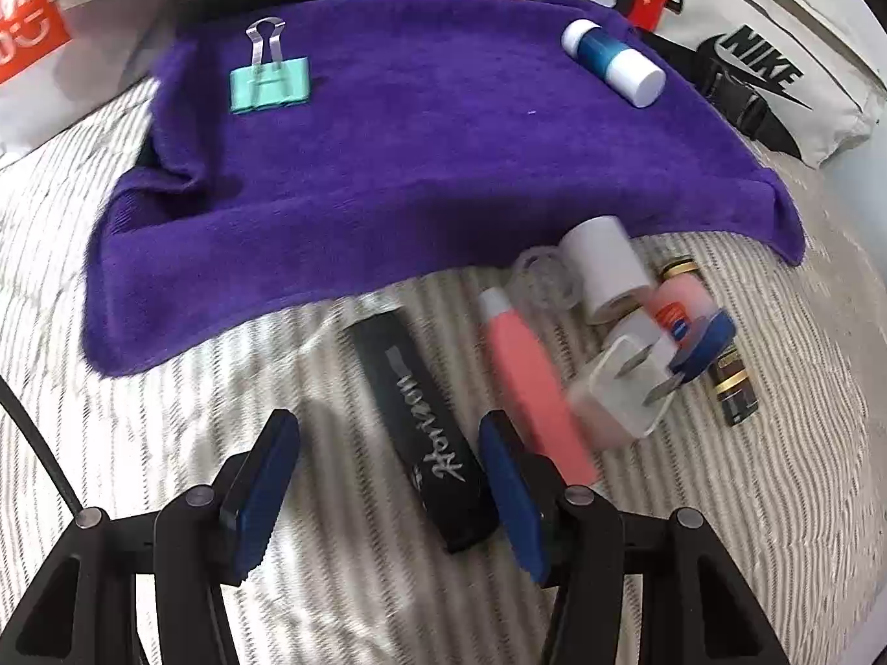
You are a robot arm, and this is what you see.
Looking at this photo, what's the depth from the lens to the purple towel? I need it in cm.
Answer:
17.2 cm
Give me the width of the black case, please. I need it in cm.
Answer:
2.0 cm
